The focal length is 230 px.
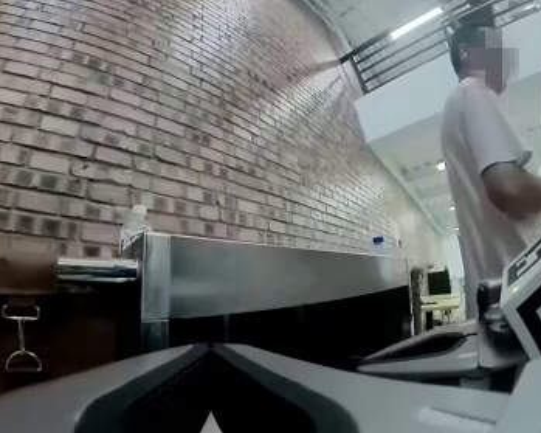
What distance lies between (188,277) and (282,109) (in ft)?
4.703

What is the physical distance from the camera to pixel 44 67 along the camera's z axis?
448mm

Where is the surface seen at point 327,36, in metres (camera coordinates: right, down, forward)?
(1.045, -2.858, 3.350)

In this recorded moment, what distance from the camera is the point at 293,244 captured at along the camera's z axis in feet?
3.753

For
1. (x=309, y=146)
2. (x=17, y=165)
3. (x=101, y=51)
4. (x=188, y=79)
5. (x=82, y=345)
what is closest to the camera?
(x=82, y=345)

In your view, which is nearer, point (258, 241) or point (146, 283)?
point (146, 283)

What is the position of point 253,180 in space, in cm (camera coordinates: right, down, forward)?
(-7.3, -15.9, 103.5)

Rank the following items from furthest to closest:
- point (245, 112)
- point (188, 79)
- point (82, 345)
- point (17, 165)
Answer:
point (245, 112) → point (188, 79) → point (17, 165) → point (82, 345)

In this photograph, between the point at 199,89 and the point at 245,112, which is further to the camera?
the point at 245,112

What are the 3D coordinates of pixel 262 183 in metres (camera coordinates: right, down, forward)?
(-0.033, -0.150, 1.080)

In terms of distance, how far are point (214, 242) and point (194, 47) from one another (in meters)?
1.190

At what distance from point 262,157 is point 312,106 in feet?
3.130

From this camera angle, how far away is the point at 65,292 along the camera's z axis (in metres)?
0.144

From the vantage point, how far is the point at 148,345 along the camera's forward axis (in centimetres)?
15.9

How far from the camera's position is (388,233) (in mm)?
2537

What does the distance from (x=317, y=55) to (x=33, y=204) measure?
2.920m

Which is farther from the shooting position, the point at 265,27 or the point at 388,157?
the point at 388,157

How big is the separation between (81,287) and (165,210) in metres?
0.550

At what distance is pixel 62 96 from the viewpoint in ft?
1.602

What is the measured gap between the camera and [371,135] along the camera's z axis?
265.6cm

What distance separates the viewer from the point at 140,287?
0.170 metres

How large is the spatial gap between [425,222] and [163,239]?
231.49 inches

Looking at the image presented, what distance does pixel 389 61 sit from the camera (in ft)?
9.250
